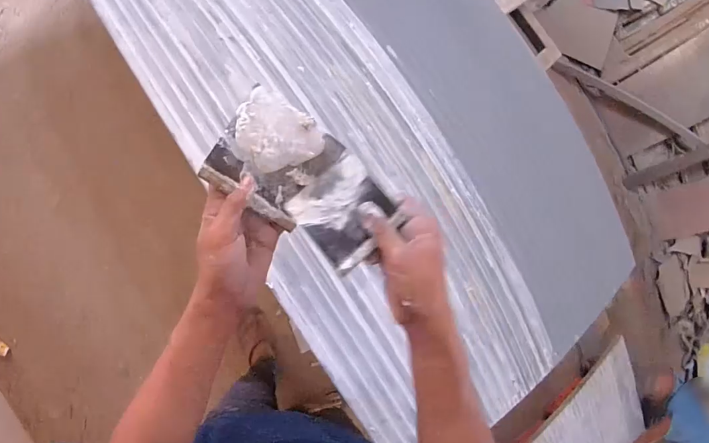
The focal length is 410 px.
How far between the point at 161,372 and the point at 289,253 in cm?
31.1

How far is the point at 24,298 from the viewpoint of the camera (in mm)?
1091

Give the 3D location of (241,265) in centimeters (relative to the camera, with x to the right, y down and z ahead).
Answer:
(-10.1, 4.0, 35.4)

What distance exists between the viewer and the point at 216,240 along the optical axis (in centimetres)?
34.0

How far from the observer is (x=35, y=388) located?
1064 mm

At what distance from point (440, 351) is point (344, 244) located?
139 mm

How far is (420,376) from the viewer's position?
384mm

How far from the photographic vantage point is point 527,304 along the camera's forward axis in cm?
73.4

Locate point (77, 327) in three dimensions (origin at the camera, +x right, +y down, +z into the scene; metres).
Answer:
(-0.959, 0.393, 1.166)

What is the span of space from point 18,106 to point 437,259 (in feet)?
5.281

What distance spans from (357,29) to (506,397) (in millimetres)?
741

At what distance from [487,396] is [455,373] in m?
0.406

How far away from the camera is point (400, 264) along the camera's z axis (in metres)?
0.359

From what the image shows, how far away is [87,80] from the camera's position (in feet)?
4.121

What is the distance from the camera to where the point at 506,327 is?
2.347 ft

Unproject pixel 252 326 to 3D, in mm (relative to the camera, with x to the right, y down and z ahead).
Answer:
(-328, 349, 1283)

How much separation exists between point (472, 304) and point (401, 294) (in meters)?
0.383

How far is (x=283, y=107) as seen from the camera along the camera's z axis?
359mm
